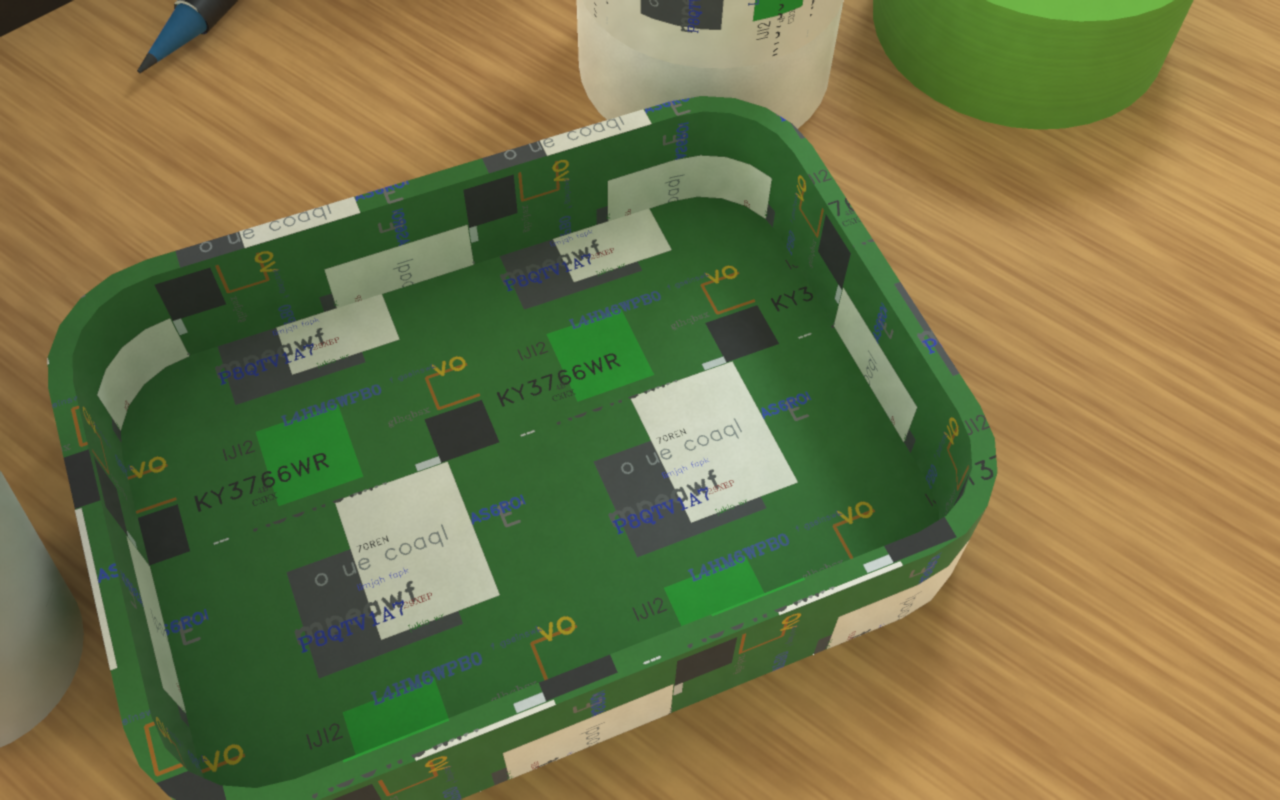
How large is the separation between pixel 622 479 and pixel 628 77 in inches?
5.29

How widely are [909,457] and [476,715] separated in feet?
0.49

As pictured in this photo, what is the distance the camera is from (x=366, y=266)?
15.29 inches

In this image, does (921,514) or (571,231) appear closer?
(921,514)

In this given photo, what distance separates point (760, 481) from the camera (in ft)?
1.21

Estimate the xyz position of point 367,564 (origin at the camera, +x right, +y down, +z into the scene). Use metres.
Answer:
(-0.074, 0.045, 0.355)

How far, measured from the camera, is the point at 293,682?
0.34m

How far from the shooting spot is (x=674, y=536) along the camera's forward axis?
360mm

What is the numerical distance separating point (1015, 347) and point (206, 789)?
10.16 inches

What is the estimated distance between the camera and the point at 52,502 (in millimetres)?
367

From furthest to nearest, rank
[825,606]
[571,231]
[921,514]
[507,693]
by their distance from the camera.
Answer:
[571,231], [921,514], [507,693], [825,606]

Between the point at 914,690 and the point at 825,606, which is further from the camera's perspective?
the point at 914,690

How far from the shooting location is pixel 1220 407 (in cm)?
38.8

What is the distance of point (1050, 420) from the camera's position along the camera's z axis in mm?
385

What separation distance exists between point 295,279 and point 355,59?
0.11m

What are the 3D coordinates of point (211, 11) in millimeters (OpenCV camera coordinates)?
(-149, -135, 455)

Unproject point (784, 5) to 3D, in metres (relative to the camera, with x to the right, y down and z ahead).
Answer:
(0.043, -0.117, 0.387)

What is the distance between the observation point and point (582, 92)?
17.75 inches

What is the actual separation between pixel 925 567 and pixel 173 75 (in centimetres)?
30.7

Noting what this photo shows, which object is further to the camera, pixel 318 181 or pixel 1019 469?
pixel 318 181

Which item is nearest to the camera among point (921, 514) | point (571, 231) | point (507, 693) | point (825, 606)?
point (825, 606)

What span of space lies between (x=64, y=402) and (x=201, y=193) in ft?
0.37

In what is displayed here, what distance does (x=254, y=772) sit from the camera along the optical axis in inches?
12.81
